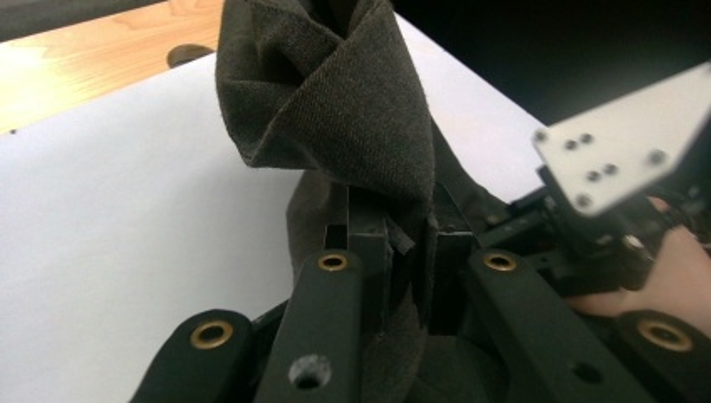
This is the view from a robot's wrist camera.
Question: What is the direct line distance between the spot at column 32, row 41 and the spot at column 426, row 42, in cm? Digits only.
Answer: 38.3

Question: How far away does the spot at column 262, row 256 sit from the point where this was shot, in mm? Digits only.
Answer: 237

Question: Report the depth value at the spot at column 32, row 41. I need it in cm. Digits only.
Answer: 29.0

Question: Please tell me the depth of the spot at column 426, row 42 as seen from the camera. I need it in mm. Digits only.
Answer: 442

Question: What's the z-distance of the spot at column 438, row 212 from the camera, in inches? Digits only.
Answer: 3.5

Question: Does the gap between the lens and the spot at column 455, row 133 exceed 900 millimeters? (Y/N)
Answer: N

